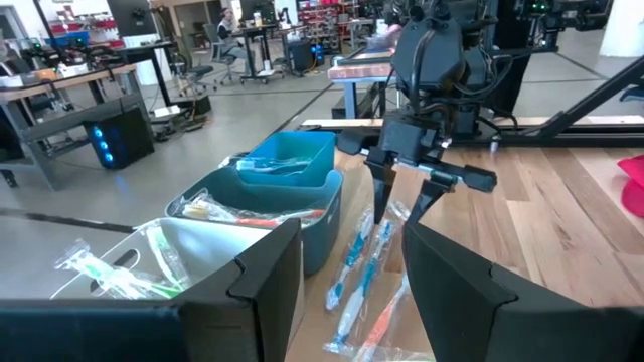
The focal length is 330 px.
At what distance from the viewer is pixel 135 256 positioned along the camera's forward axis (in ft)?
1.110

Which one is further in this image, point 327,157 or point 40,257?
point 40,257

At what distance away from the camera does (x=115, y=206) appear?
7.894ft

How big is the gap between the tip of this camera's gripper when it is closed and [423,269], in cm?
2.7

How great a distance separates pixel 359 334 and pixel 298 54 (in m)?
5.635

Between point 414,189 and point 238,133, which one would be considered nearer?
point 414,189

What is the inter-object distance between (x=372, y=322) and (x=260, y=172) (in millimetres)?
287

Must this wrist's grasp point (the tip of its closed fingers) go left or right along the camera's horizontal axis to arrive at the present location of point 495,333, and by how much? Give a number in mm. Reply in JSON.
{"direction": "right", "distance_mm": 21}

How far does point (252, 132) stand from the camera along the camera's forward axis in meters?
3.587

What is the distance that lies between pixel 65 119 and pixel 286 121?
81.34 inches

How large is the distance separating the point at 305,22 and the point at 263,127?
98.30 inches

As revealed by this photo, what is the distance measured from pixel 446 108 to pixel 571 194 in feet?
0.896

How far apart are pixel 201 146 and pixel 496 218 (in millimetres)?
3354

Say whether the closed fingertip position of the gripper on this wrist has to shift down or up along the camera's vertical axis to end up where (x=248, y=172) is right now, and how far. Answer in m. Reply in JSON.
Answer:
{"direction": "up", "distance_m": 0.036}

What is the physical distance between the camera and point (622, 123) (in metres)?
0.621

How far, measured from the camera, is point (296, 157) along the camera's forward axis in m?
0.640

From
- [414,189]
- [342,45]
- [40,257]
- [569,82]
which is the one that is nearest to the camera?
[414,189]

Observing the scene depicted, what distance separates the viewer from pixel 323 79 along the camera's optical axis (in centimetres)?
526.3

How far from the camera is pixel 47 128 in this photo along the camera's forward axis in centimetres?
269.1

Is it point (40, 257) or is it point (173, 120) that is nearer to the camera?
point (40, 257)

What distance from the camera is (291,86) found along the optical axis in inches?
205.56

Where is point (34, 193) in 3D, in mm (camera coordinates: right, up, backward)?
(-2480, -85, -2762)

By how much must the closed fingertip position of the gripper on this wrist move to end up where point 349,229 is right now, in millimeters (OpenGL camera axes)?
(25, -45, -342)

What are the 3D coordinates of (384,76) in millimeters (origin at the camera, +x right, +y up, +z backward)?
(305, 537, -1635)

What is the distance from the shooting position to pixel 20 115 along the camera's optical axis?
98.36 inches

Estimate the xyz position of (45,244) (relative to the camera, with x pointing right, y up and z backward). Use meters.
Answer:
(-1.768, -0.389, -2.047)

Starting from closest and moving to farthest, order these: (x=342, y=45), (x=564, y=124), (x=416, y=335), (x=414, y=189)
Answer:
(x=416, y=335), (x=414, y=189), (x=564, y=124), (x=342, y=45)
